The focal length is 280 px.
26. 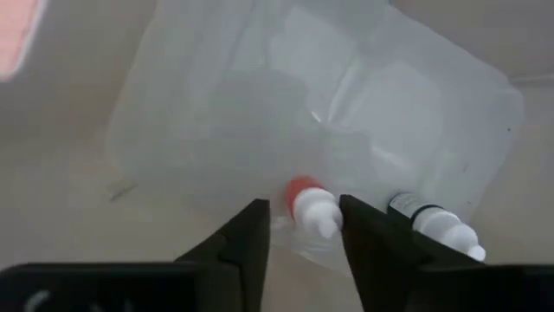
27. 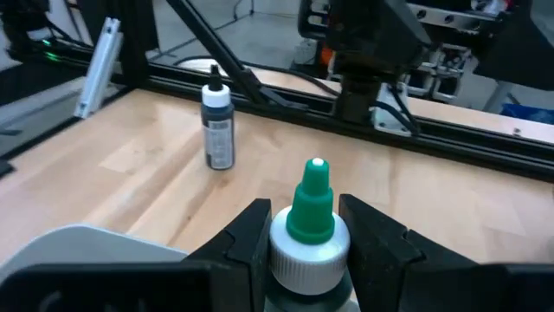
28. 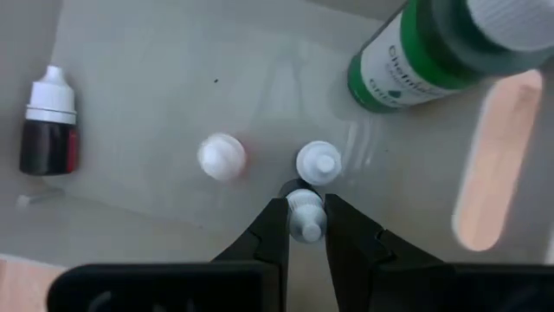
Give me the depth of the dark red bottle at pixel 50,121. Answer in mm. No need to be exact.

About 124 millimeters

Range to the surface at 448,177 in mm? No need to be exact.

About 147 millimeters

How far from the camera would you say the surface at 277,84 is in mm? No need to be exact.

About 140 millimeters

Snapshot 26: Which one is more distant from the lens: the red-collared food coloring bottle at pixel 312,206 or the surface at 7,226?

The surface at 7,226

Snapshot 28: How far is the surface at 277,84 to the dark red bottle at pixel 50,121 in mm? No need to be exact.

About 105 millimeters

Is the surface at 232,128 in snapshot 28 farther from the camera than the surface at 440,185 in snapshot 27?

No

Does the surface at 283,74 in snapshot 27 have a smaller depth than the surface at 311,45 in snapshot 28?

No

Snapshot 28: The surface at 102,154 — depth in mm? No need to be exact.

About 137 millimeters

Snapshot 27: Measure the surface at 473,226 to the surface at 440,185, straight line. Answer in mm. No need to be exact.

About 62 millimeters

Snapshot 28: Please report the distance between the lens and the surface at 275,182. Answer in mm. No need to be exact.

About 141 millimeters

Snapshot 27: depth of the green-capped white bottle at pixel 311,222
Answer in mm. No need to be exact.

About 82 millimeters

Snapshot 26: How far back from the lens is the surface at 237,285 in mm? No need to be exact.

About 55 millimeters

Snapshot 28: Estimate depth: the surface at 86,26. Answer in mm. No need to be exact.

About 134 millimeters

